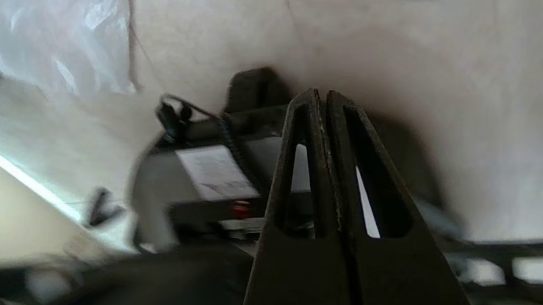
line length the surface at 245,44 to the surface at 63,53 (centimetres) = 32.9
the surface at 46,184 depth (centimetres) = 118.0
range to the surface at 241,80 (centimetres) = 70.4
d(the surface at 531,60, the surface at 137,147) (centimetres) = 79.7
sensor-to-surface at 245,44 distance (centimetres) = 75.0
camera range to the surface at 63,53 (centimetres) = 78.0
camera depth of the surface at 531,60 (centimetres) = 63.1
estimated depth of the surface at 137,147 (centimetres) = 99.3
